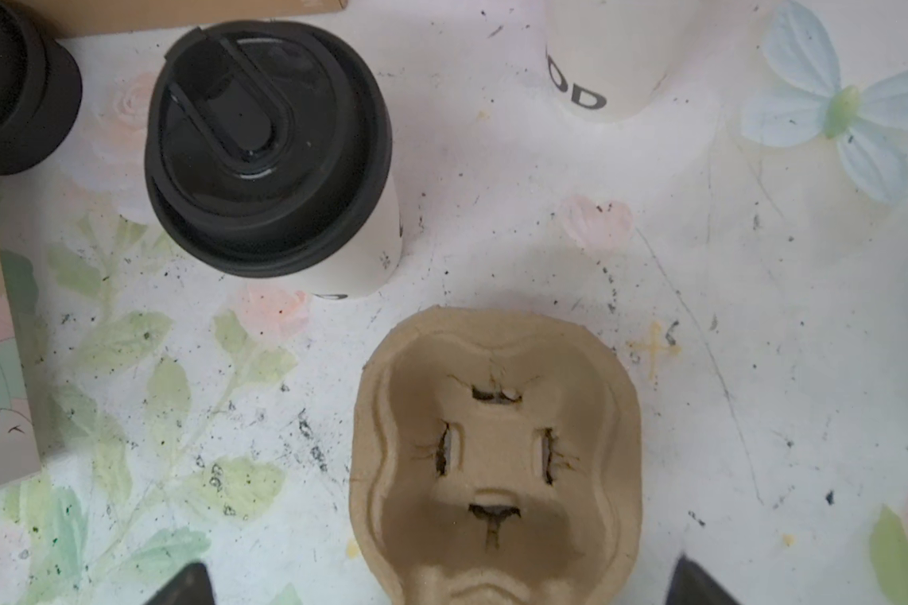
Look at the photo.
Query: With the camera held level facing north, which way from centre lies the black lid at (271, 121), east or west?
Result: west
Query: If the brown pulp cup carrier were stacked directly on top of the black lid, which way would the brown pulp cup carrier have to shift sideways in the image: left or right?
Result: left
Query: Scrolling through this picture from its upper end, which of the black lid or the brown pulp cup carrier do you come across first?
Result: the black lid
